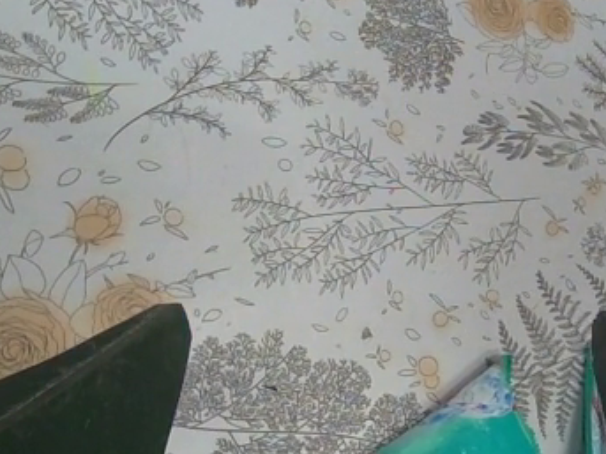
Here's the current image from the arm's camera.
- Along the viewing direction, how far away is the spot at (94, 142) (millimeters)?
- The spot at (94, 142) sits about 290 mm away.
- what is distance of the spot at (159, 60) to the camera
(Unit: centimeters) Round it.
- Maybe 30 cm.
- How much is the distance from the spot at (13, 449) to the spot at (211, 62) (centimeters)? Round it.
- It comes to 24 cm.
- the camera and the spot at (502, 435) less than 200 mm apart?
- No.
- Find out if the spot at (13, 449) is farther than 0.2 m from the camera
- No.
